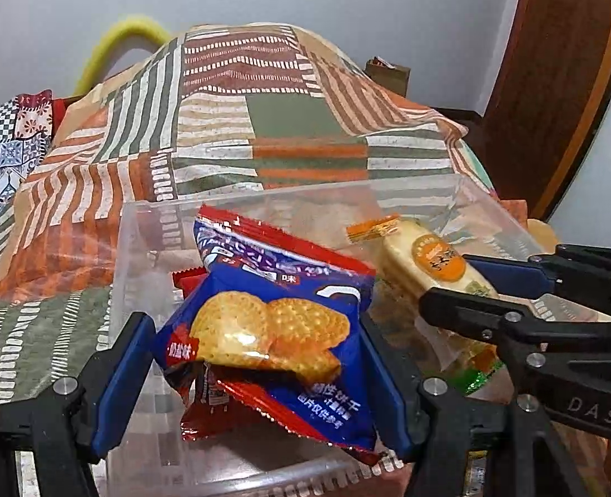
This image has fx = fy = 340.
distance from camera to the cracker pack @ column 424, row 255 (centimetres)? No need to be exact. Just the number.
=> 16
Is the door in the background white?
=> No, it's brown.
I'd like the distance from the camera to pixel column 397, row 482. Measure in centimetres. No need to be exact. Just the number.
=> 15
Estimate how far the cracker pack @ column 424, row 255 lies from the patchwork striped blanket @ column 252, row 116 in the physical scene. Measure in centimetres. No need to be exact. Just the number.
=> 29
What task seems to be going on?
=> Picking or placing packaged snacks in a clear bin
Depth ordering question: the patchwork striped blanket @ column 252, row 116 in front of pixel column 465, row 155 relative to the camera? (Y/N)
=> Y
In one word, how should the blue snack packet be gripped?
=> Gently
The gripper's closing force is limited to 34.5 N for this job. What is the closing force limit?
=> The closing force limit is 34.5 N.
